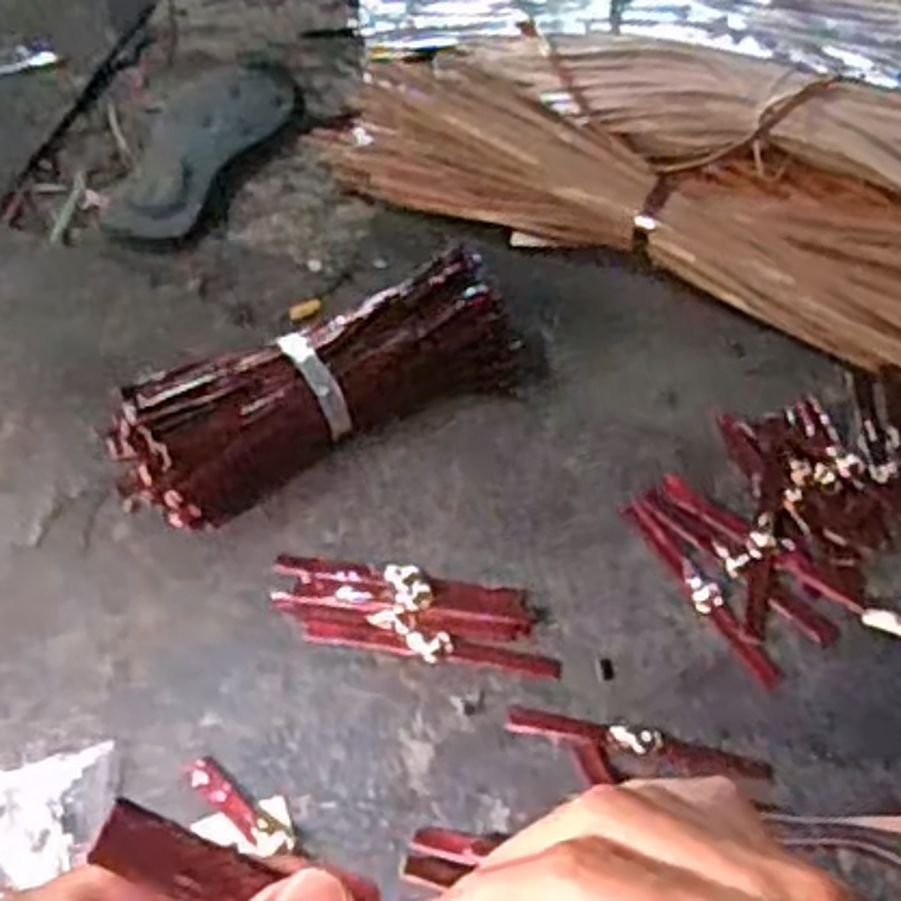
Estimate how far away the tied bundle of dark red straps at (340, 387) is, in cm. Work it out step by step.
Edges: (120, 483), (509, 319)
Real size ~ 26.4 cm
Size in the image = sqrt((509 - 120)**2 + (483 - 319)**2) = 422 px
Focal length ~ 1270 px
Depth = focal length * real size / size in the image = 1270 * 26.4 / 422 = 79.5 cm
